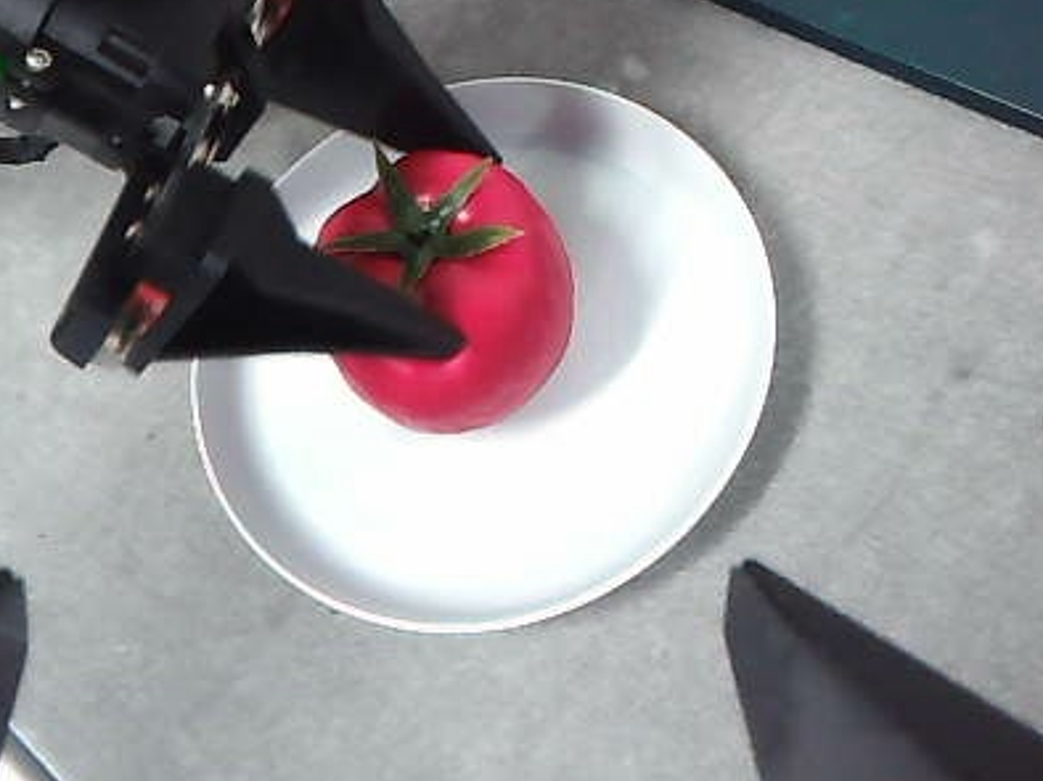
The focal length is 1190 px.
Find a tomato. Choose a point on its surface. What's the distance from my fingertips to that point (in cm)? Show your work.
Where the fingertips would meet: at (385, 603), depth: about 12.3 cm
Tomato: at (488, 308), depth: about 32.8 cm
Ahead = object depth - fingertip depth = 32.8 - 12.3 = 20.5 cm
Right of the fingertips: about 3.0 cm
Down from the fingertips: about -3.2 cm
Straight-line distance = sqrt(ahead^2 + right^2 + down^2) = sqrt(20.5^2 + 3.0^2 + (-3.2)^2) = 21.0 cm
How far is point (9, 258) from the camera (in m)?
0.47
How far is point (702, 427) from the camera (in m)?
0.35
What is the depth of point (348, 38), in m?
0.33
